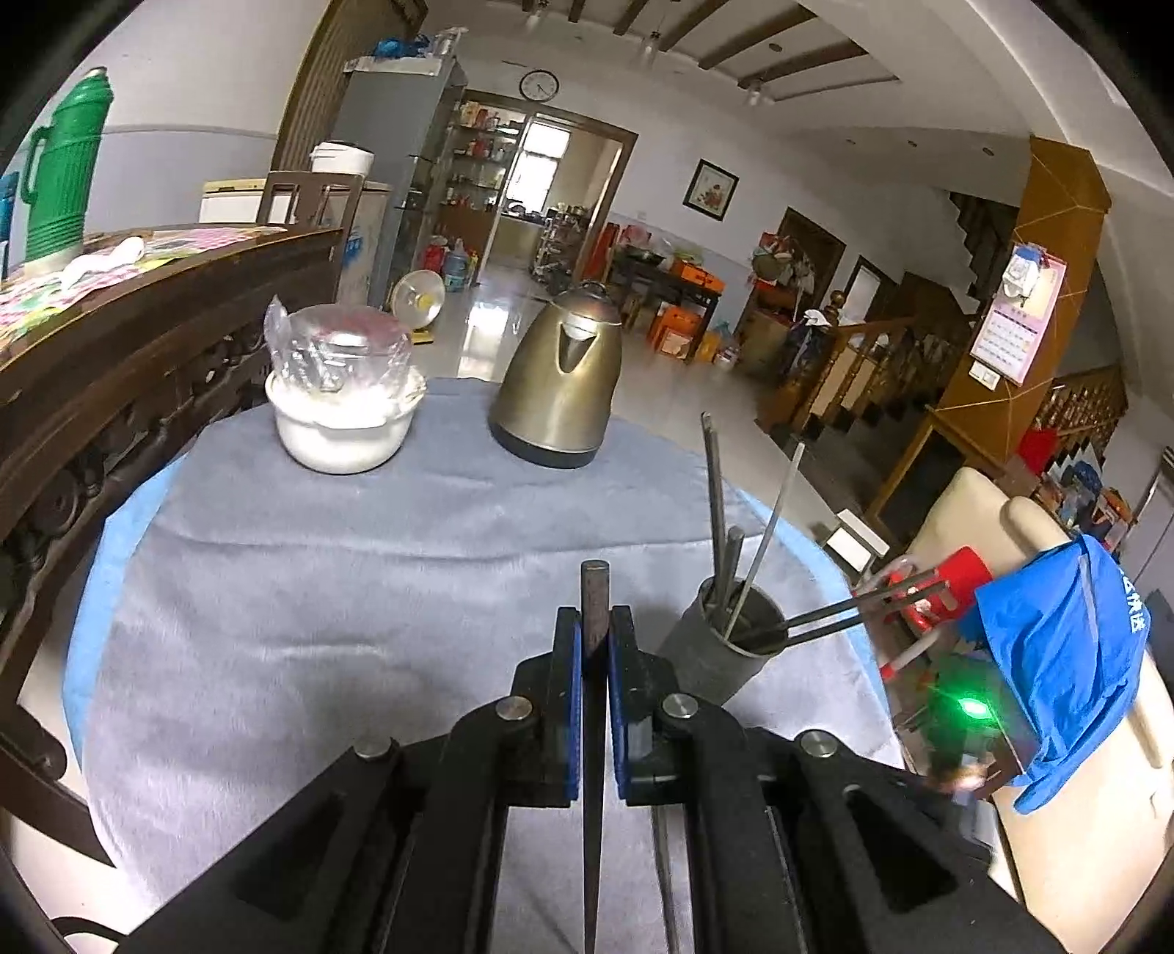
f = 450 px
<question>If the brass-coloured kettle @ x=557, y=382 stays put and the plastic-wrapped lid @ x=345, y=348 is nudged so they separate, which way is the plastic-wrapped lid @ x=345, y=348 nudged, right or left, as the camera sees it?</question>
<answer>Left</answer>
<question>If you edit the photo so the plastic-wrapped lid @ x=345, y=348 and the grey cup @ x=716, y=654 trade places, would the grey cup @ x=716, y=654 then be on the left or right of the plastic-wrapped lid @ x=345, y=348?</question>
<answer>Left</answer>
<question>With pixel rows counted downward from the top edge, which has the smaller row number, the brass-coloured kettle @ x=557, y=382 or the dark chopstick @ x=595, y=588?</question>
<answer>The brass-coloured kettle</answer>
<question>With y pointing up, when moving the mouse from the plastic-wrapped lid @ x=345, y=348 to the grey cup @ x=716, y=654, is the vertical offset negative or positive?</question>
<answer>Negative</answer>
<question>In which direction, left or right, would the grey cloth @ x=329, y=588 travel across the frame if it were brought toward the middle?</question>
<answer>Right</answer>
